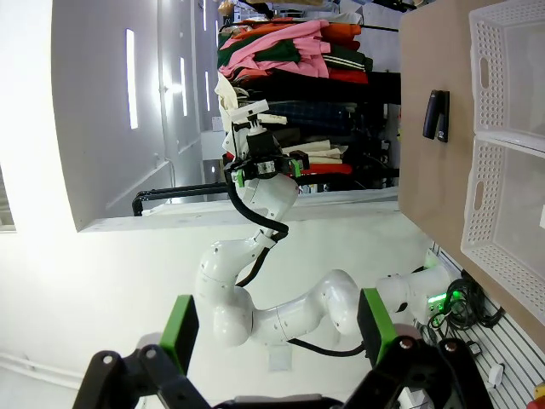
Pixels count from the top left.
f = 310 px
At what distance from the camera does point (x=112, y=209) appear, in meters? No need to be exact.
=> 2.4 m
Depth of point (x=81, y=233) from the viewer, in meters? No need to be exact.
=> 1.8 m
I want to know how far point (x=510, y=370) is from the camera. In meters, please. No need to be exact.
=> 0.5 m
Of point (x=518, y=298) and point (x=78, y=114), which has the smaller depth?
=> point (x=518, y=298)
Depth of point (x=376, y=279) from the viewer, in meters? No need to be exact.
=> 2.1 m
Tell me if point (x=387, y=142) is beyond 2 m from the camera. Answer yes or no.
=> yes
